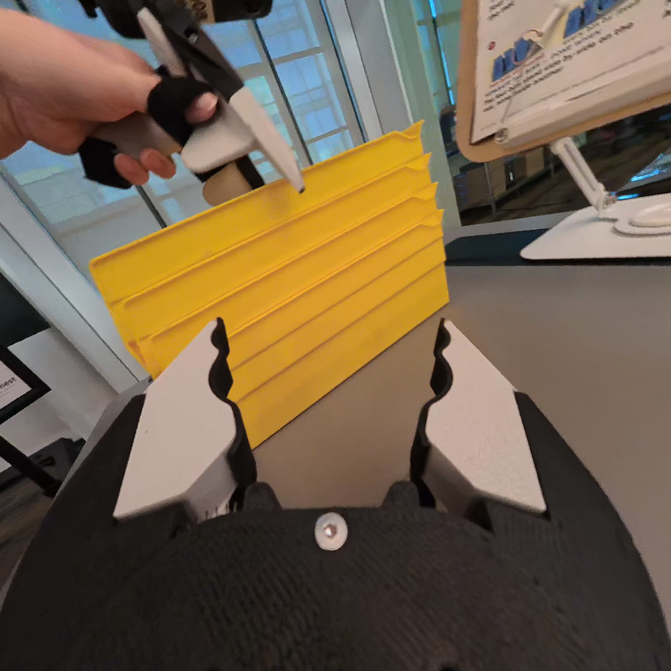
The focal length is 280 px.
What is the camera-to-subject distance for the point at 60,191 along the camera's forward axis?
2.089 metres

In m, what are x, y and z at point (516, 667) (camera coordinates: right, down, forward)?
(0.024, 0.044, 0.037)

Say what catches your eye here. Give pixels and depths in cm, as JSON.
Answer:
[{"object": "framed sign", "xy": [14, 392], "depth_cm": 61.7}, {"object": "grey table", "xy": [544, 363], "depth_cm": 19.9}, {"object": "white stand", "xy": [582, 175], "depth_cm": 31.6}]

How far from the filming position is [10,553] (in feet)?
4.935

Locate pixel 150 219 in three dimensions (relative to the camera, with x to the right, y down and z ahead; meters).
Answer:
(-1.549, -0.975, 2.361)

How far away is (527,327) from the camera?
0.238 m

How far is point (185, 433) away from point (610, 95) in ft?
1.127

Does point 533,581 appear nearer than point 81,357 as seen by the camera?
Yes

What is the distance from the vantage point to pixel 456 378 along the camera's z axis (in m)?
0.090

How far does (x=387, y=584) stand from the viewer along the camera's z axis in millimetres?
44

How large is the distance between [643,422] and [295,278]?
0.730 feet

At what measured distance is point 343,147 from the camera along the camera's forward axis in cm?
299.5

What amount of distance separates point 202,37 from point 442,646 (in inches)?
10.32

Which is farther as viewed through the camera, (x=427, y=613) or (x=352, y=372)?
(x=352, y=372)

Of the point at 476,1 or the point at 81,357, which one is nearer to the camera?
the point at 476,1

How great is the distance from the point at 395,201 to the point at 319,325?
5.16 inches

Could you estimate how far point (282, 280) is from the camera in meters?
0.218

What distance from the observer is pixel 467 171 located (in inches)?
124.54
